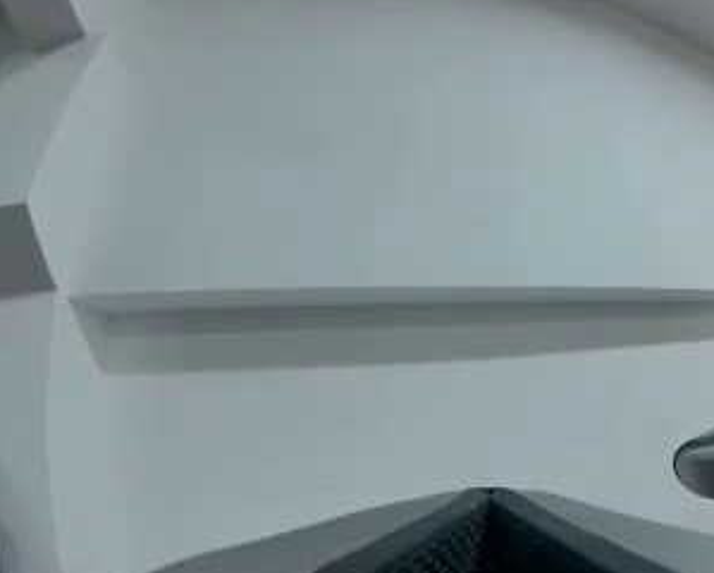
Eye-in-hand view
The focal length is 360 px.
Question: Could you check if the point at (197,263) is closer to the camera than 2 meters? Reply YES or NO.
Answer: YES

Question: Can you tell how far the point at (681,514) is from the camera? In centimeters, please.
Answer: Roughly 67.3 centimeters from the viewpoint.

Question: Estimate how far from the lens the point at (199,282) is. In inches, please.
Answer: Around 30.7 inches.

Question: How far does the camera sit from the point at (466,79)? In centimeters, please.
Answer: About 98.9 centimeters from the camera.

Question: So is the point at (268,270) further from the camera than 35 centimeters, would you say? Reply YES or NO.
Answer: YES

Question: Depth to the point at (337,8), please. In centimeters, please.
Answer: Somewhere near 111.0 centimeters.

